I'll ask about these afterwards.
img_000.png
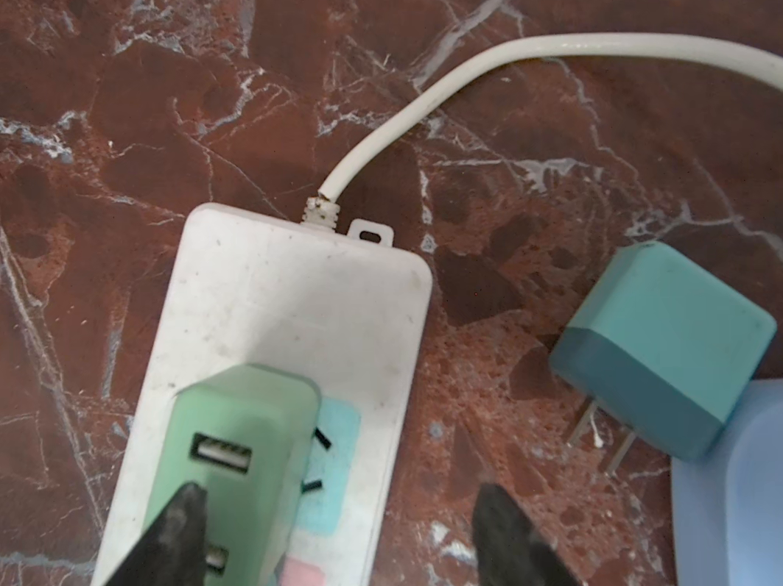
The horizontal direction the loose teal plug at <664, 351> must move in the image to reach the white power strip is left.
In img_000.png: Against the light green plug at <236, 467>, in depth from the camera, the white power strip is farther.
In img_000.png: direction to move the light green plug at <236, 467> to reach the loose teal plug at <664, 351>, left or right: right
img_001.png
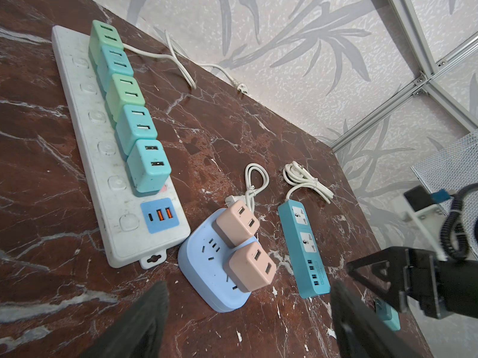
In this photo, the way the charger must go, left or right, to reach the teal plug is left.
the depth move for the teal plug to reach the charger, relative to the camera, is farther
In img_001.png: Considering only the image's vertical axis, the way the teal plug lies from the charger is up.
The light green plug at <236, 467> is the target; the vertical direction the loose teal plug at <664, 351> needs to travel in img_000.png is down.
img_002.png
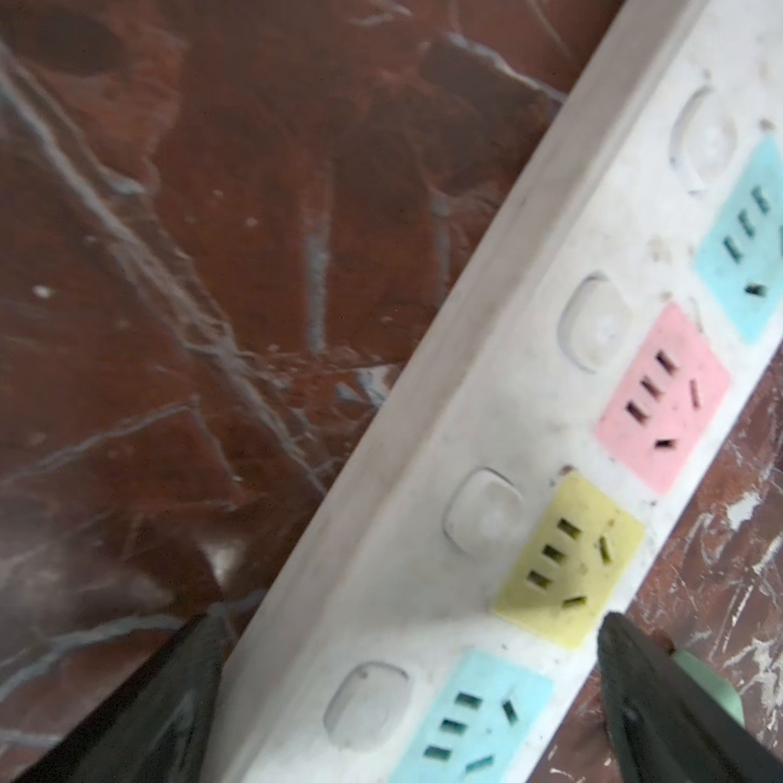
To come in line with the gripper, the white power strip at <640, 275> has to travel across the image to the left.
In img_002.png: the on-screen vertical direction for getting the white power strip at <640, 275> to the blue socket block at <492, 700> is down
